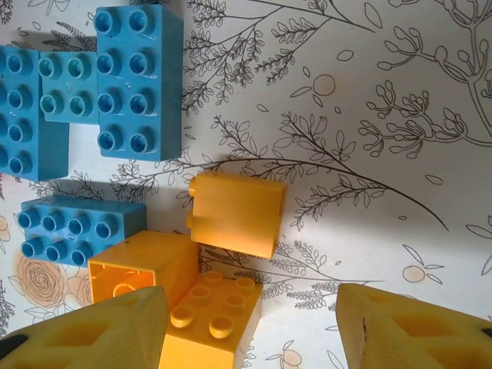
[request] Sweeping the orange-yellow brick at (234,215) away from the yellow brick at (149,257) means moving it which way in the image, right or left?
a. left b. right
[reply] b
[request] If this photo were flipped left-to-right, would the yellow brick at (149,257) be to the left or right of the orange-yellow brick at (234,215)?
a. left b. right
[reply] b
